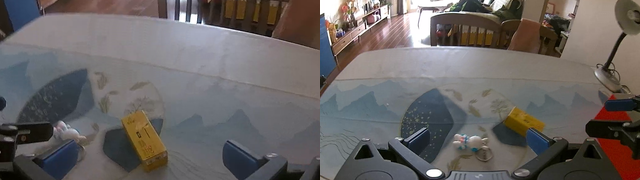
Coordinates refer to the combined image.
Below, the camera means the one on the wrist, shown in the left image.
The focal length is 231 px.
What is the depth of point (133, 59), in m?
0.43
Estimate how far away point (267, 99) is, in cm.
32.7
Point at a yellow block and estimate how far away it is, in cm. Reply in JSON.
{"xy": [145, 144], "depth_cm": 25.2}
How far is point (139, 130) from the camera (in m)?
0.27
